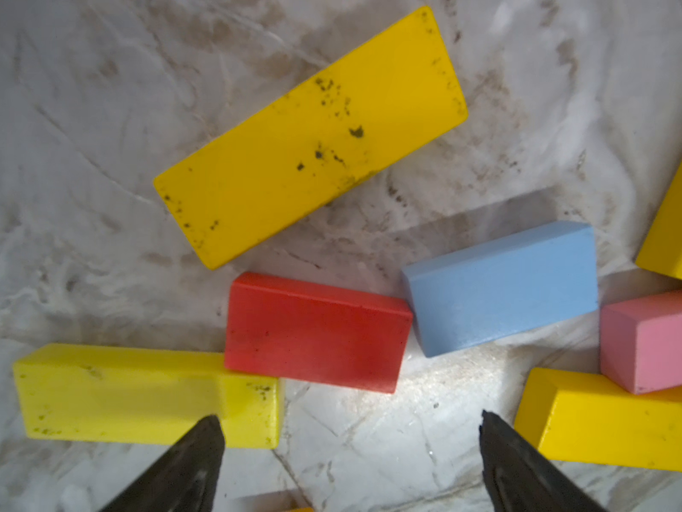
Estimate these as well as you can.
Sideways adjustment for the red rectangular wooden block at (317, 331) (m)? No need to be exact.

For the fingers to line up with the red rectangular wooden block at (317, 331), the hand should shift 0.01 meters to the left.

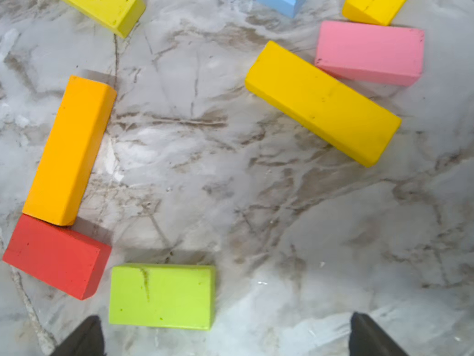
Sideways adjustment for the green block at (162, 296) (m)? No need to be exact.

For the fingers to line up with the green block at (162, 296), the hand should shift 0.04 meters to the left.

